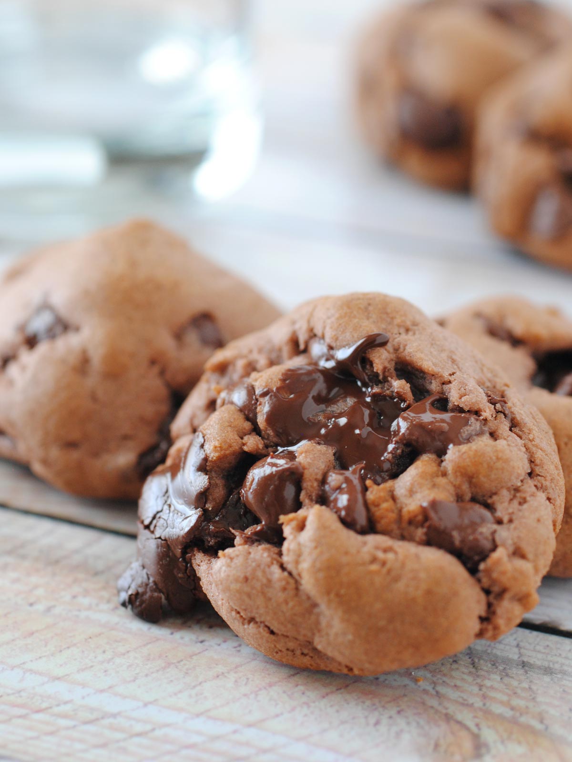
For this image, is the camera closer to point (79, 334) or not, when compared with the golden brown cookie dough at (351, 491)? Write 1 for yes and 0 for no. 0
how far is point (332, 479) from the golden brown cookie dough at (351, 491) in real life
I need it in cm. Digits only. 0.4
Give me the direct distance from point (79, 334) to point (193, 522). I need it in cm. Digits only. 5.2
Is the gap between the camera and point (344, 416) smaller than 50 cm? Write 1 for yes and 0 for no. 1
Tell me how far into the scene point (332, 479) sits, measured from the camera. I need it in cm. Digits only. 19.3
